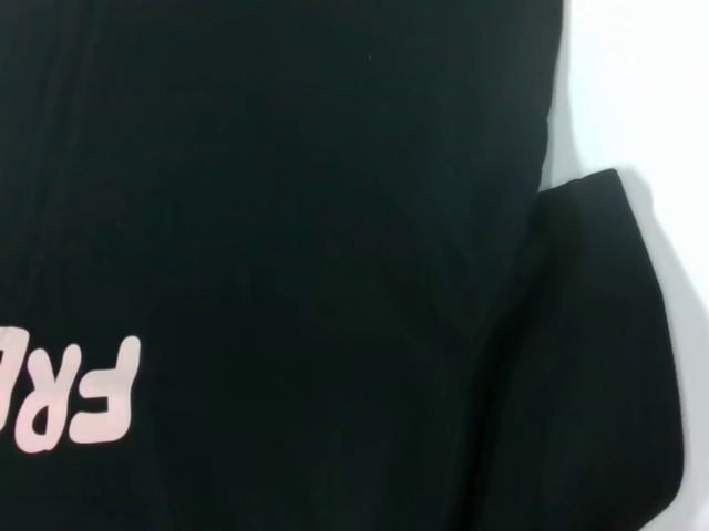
What is the depth value of the sleeve near (598, 354)?
About 22.4 centimetres.
What's the depth of pixel (174, 453) in this frame?
About 28.2 centimetres.
How far does the sleeve near (598, 354) sit from pixel (440, 478)?
About 6.8 centimetres.
Compute the depth of pixel (174, 274) in camera coordinates.
About 31.8 centimetres.
need distance pixel (454, 393) to pixel (174, 274)
About 15.1 centimetres.
Which sits in front relative to the camera, pixel (440, 478) or pixel (102, 485)?
Pixel (440, 478).
